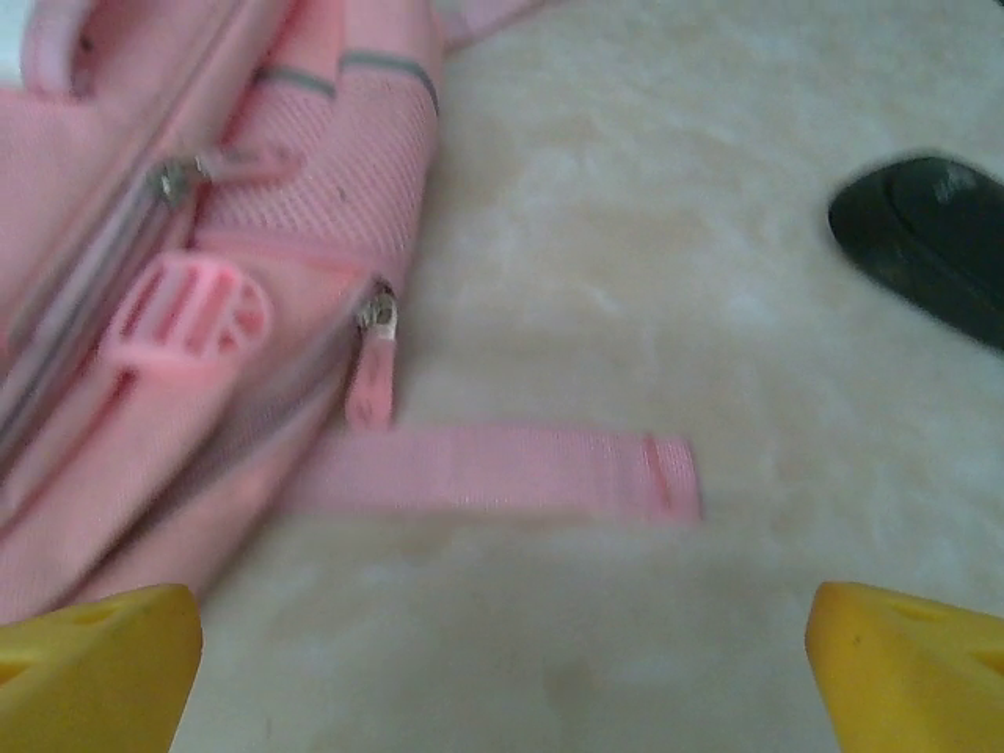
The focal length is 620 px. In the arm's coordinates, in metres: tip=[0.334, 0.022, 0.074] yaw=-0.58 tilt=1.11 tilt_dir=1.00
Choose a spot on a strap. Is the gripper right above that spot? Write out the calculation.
Strap: at (479, 469)
Spot straight below the gripper: (507, 701)
Error right in the picture ~ -0.008 m
Error up in the picture ~ 0.061 m
Picture right, in the arm's axes = (cos(yaw), sin(yaw)) = (cos(-0.58), sin(-0.58)) = (0.836, -0.548)
Picture up, in the arm's axes = (-sin(yaw), cos(yaw)) = (0.548, 0.836)
Move = error right * picture right + error up * picture up = -0.008 * (0.836, -0.548) + 0.061 * (0.548, 0.836) = (0.027, 0.055) m
Target = tip + move = (0.334, 0.022) + (0.027, 0.055) = (0.361, 0.077) m
Distance to move = sqrt(0.027**2 + 0.055**2) = 0.061 m
Lined up (within 0.02 m)? 0.061 >= 0.02, so no
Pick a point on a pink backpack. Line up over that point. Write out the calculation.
Pink backpack: at (214, 163)
Spot straight below the gripper: (507, 701)
Error right in the picture ~ -0.082 m
Error up in the picture ~ 0.127 m
Picture right, in the arm's axes = (cos(yaw), sin(yaw)) = (cos(-0.58), sin(-0.58)) = (0.836, -0.548)
Picture up, in the arm's axes = (-sin(yaw), cos(yaw)) = (0.548, 0.836)
Move = error right * picture right + error up * picture up = -0.082 * (0.836, -0.548) + 0.127 * (0.548, 0.836) = (0.001, 0.151) m
Target = tip + move = (0.334, 0.022) + (0.001, 0.151) = (0.335, 0.173) m
Distance to move = sqrt(0.001**2 + 0.151**2) = 0.151 m
Lined up already (within 0.02 m)? 0.151 >= 0.02, so no
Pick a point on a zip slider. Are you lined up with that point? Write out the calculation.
Zip slider: at (371, 391)
Spot straight below the gripper: (507, 701)
Error right in the picture ~ -0.040 m
Error up in the picture ~ 0.081 m
Picture right, in the arm's axes = (cos(yaw), sin(yaw)) = (cos(-0.58), sin(-0.58)) = (0.836, -0.548)
Picture up, in the arm's axes = (-sin(yaw), cos(yaw)) = (0.548, 0.836)
Move = error right * picture right + error up * picture up = -0.040 * (0.836, -0.548) + 0.081 * (0.548, 0.836) = (0.011, 0.090) m
Target = tip + move = (0.334, 0.022) + (0.011, 0.090) = (0.345, 0.112) m
Distance to move = sqrt(0.011**2 + 0.090**2) = 0.091 m
Lined up (within 0.02 m)? 0.091 >= 0.02, so no
